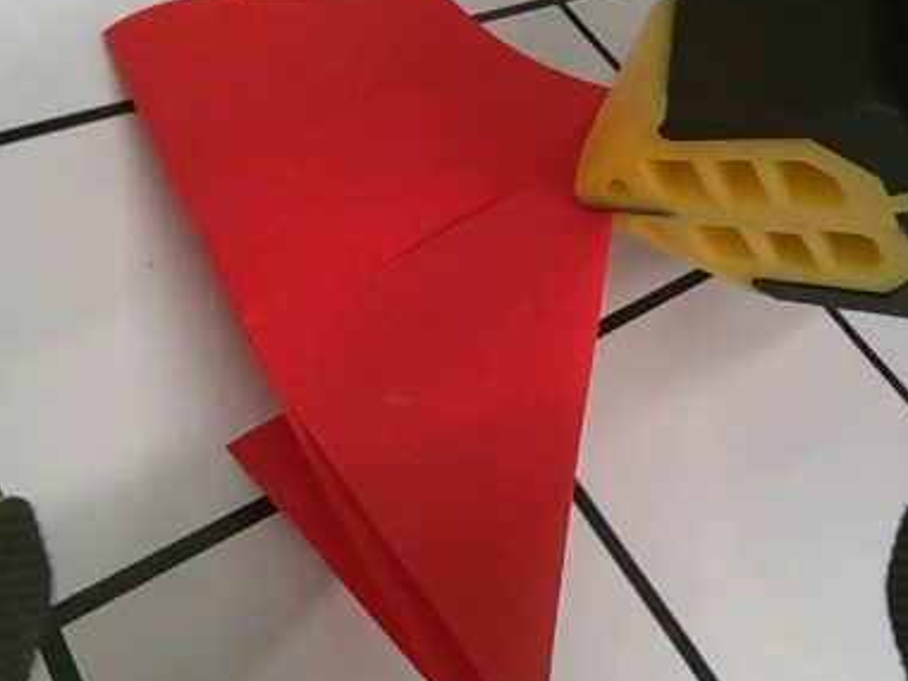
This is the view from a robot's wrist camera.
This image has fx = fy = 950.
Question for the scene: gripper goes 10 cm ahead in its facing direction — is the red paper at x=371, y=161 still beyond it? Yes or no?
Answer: yes
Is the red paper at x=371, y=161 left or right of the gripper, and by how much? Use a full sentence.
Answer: The arm's lateral step to align the jaws with the red paper at x=371, y=161 is 2.1 cm to the left.
